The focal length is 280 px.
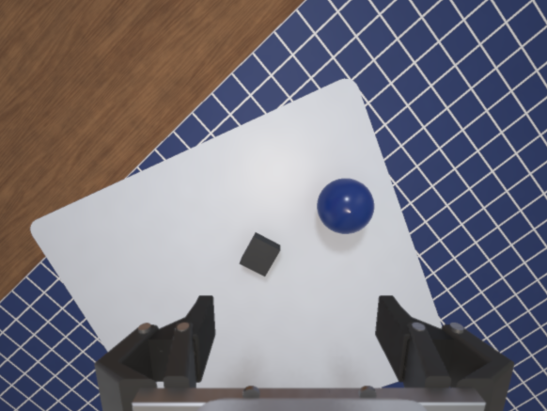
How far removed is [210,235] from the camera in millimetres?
325

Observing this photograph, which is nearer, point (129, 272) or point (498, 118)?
point (498, 118)

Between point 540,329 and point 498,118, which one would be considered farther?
point 540,329

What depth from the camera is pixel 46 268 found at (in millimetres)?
340

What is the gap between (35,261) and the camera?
1032 millimetres

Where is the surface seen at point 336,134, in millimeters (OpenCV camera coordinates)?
(67, -75, 296)

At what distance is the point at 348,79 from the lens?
28.4 centimetres

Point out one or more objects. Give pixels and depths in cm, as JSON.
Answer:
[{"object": "ball", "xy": [345, 206], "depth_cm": 25.5}, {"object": "block", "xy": [259, 254], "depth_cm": 30.9}]

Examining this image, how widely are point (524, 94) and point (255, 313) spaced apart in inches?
14.85

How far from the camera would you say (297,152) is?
11.85 inches

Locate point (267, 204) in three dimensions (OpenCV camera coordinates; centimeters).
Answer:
(-0.6, -0.1, 31.4)

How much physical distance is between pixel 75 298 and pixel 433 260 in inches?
17.12

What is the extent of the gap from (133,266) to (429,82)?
38.4 centimetres

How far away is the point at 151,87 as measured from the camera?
88.8 cm

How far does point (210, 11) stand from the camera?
2.741ft

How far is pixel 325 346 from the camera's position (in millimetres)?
352

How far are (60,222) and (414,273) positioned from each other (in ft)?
1.371
